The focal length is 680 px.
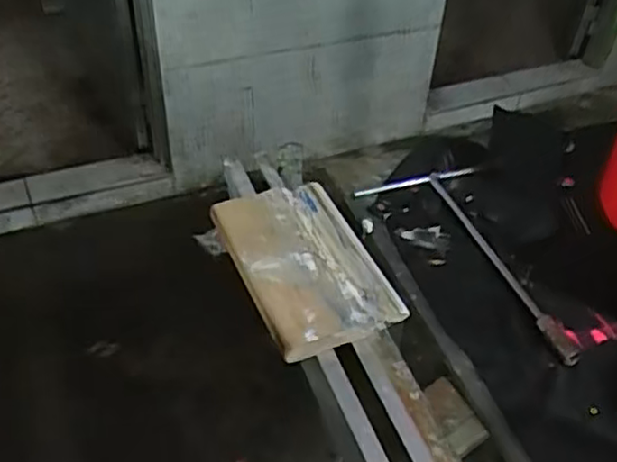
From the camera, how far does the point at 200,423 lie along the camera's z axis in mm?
1366

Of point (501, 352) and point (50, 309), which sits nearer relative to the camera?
point (501, 352)

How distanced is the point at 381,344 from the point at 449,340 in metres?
0.06

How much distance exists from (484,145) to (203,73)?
1.06 m

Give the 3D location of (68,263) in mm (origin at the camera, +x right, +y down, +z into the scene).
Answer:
(-588, 84, 1696)

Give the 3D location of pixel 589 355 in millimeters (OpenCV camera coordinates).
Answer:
(248, 111, 589)

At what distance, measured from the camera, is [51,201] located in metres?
1.80

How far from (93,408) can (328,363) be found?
3.408 feet

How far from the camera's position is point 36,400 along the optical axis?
57.51 inches

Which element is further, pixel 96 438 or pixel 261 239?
pixel 96 438

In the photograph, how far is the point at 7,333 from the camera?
160.7 centimetres

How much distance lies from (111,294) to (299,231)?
1.10 metres

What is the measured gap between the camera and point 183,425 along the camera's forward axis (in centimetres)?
136.4

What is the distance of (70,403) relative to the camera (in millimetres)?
1458

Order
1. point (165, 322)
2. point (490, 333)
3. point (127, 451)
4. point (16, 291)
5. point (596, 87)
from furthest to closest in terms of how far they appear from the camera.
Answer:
point (596, 87)
point (16, 291)
point (165, 322)
point (127, 451)
point (490, 333)

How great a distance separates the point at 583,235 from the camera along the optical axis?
2.230 ft

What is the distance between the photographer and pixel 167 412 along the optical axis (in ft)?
4.54

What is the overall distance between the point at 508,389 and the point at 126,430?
1.02 metres

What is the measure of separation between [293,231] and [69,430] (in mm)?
1000

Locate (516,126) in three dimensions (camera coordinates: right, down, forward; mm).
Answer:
(245, -122, 807)

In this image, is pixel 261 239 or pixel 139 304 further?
pixel 139 304

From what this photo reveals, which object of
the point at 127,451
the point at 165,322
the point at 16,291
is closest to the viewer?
the point at 127,451

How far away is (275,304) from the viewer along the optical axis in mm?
569
